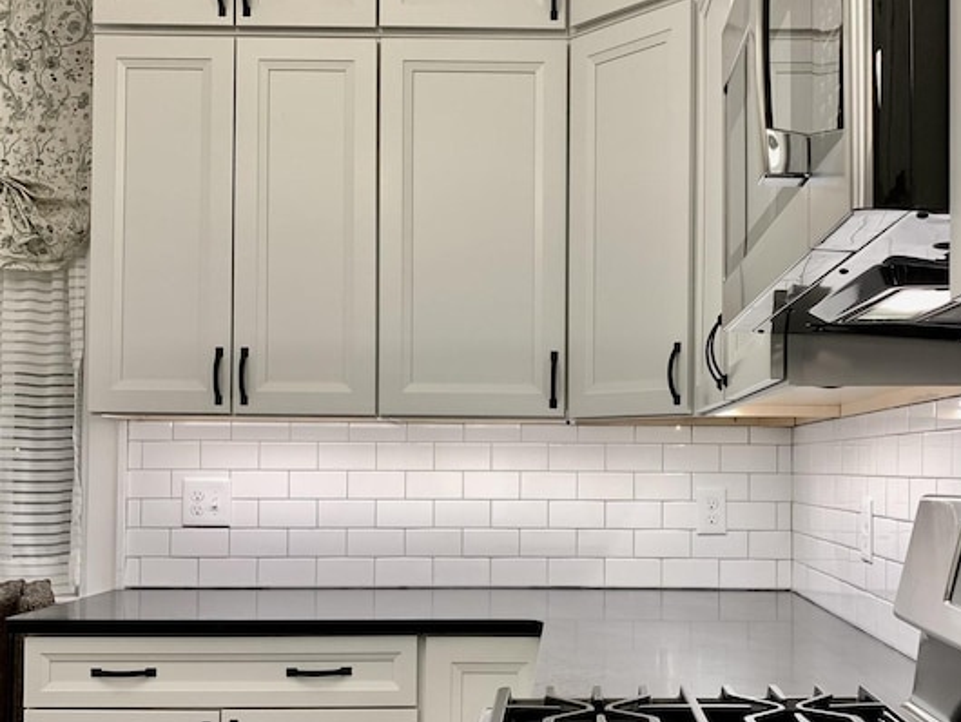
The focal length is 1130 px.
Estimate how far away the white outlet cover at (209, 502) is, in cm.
299.6
